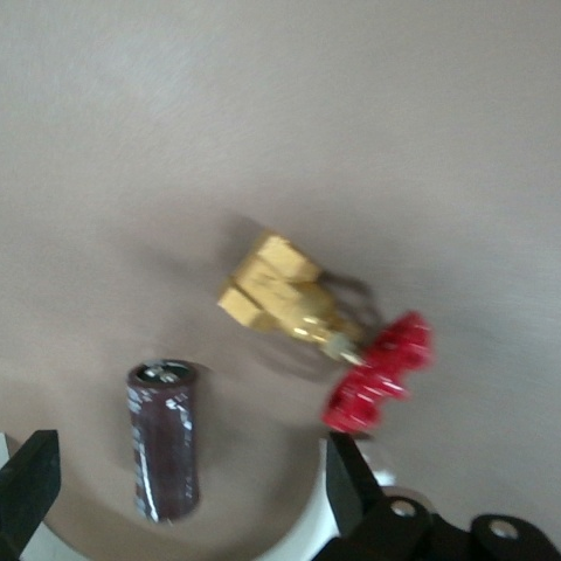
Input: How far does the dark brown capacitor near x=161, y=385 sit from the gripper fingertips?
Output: The fingertips are 31 mm from the dark brown capacitor.
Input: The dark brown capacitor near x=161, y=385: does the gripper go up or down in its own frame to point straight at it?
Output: In the gripper's own frame, pointing straight at the dark brown capacitor near x=161, y=385 requires the gripper to move up.
